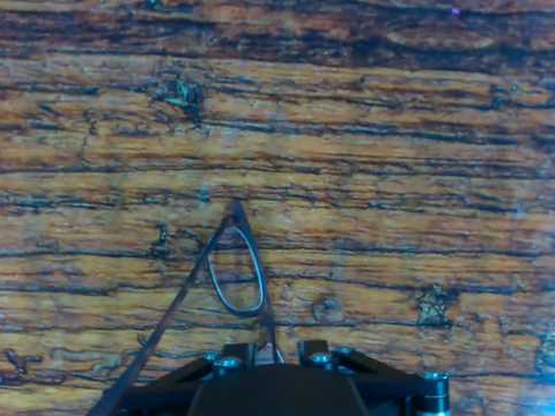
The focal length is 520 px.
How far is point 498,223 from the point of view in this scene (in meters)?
0.282

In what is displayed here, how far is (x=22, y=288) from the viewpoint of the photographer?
280mm

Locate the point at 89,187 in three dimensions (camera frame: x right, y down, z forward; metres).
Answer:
(-0.097, -0.010, 0.270)

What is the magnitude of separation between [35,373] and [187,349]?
0.280ft

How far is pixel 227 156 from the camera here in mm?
270

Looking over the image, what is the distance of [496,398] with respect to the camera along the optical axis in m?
0.304

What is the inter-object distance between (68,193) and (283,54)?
0.428 ft

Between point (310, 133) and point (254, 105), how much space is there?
0.032m

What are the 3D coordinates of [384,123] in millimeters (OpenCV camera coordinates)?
(55, -44, 269)

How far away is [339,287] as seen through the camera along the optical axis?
0.287 meters

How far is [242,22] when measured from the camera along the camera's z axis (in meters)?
0.257

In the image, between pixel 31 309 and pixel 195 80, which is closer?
pixel 195 80

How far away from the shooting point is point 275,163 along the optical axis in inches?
10.69

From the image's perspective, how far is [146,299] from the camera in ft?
0.932

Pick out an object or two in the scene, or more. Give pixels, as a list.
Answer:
- glasses (236, 272)

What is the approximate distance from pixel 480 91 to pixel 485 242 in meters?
0.080

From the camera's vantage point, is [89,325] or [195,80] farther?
[89,325]
